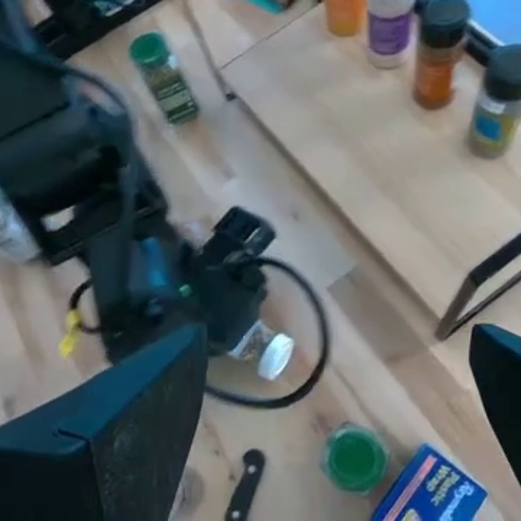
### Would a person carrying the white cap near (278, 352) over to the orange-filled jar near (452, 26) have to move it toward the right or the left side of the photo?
Right.

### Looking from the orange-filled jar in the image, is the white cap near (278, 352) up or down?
Down.

